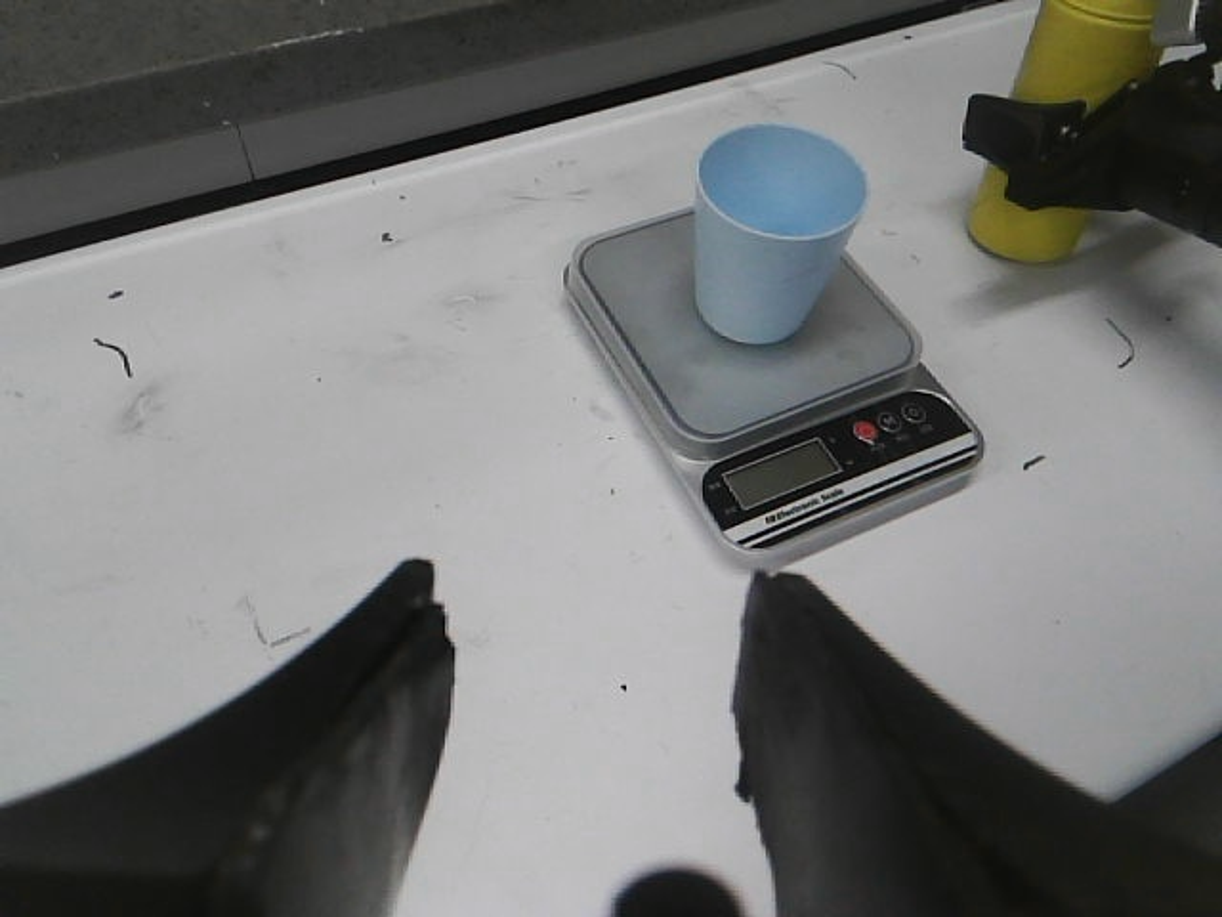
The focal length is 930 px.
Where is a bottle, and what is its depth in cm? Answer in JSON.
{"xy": [1089, 46], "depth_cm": 45.5}
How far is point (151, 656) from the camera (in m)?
0.39
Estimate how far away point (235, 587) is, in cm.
41.1
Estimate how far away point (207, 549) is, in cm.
42.1
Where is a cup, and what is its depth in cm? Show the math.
Position in the image: (778, 186)
Opposite edges: (780, 125), (780, 341)
Size in the image = 341 − 125 = 216 px
Real size ≈ 10.0 cm
Distance from the camera = focal length × real size ÷ size in the image = 930 × 10.0 ÷ 216 = 43.1 cm
